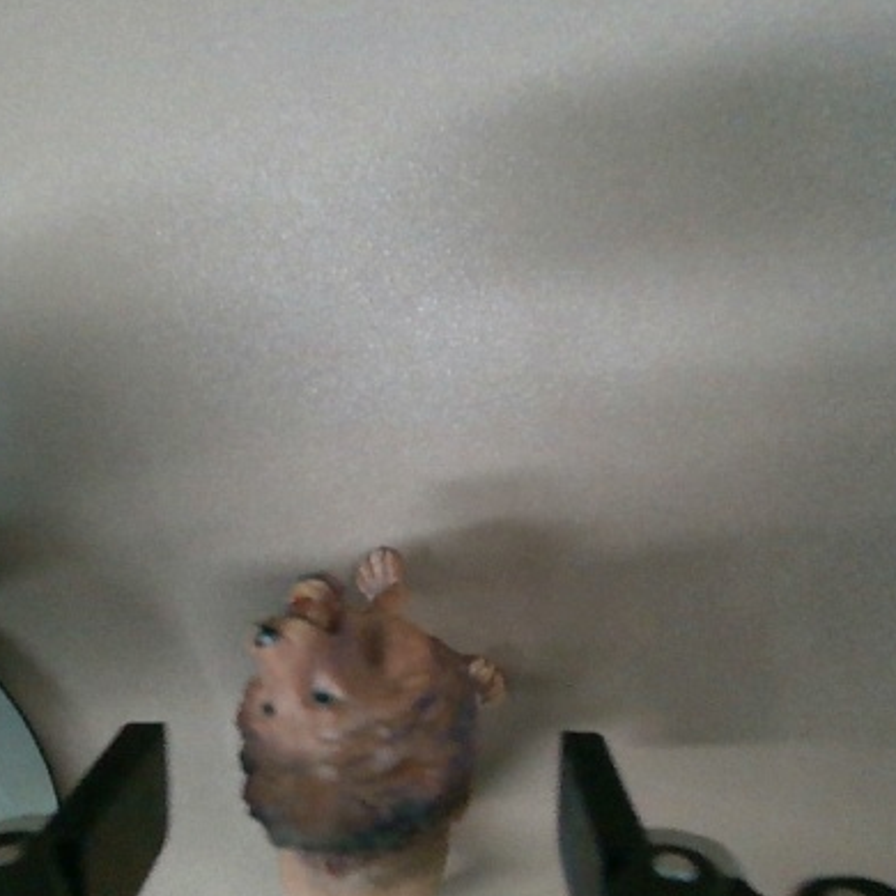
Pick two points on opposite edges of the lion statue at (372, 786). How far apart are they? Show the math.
Real span ~ 3.1 cm
Endpoints: (240, 750), (463, 812)
Apparent span = sqrt((463 - 240)**2 + (812 - 750)**2) = 231 px
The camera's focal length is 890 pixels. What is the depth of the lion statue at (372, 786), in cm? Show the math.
Distance from the camera = focal length * real span / apparent span = 890 * 3.1 / 231 = 11.9 cm
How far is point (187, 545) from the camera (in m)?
0.191
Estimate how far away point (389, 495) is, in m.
0.177
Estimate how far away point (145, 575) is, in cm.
19.6
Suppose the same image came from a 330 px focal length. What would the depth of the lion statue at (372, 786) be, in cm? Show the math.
Distance from the camera = focal length * real span / apparent span = 330 * 3.1 / 231 = 4.4 cm
